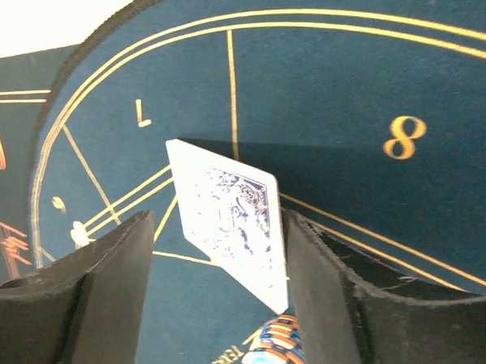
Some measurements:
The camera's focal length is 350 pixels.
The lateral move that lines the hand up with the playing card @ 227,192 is 5 millimetres right.
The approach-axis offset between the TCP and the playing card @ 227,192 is 25 millimetres.
